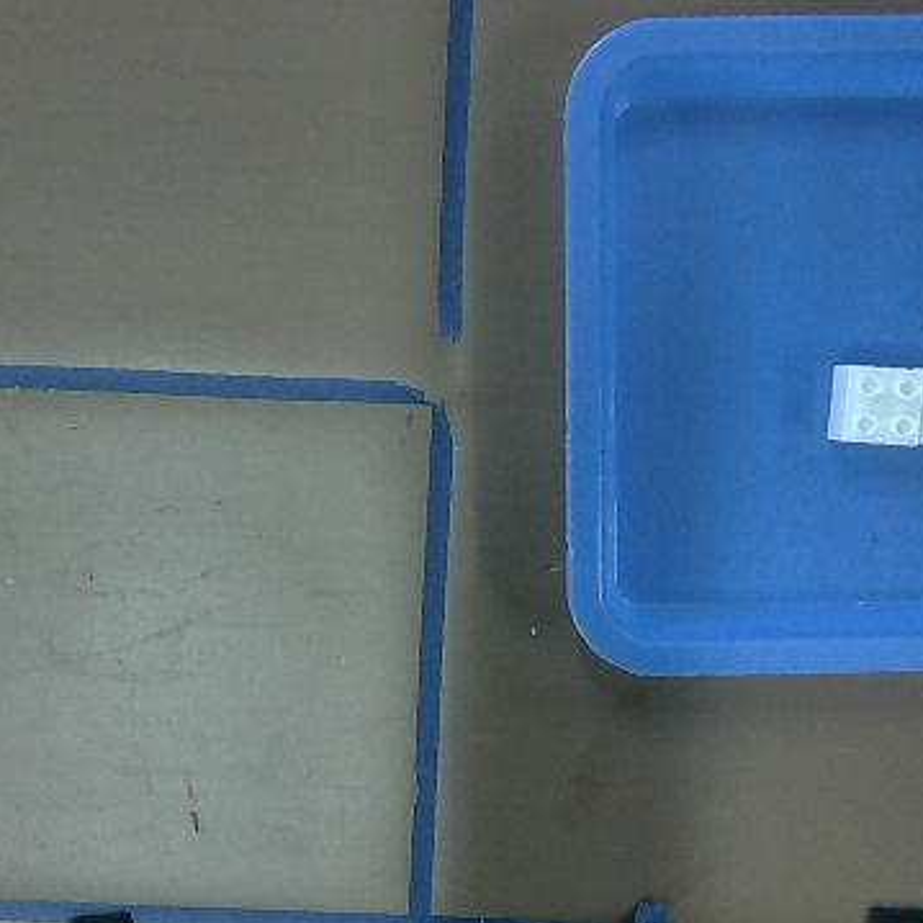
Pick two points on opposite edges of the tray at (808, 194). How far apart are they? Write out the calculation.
Real size ≈ 26.5 cm
Edges: (896, 15), (901, 668)
Apparent size = √((901 - 896)² + (668 - 15)²) = 653 px
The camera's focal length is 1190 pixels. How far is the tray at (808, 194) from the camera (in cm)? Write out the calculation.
Depth = focal length × real size / apparent size = 1190 × 26.5 / 653 = 48.3 cm
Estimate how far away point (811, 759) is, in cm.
53.3
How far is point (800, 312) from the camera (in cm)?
51.4
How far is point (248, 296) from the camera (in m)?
0.514
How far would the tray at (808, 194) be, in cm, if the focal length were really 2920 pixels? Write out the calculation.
Depth = focal length × real size / apparent size = 2920 × 26.5 / 653 = 118.5 cm
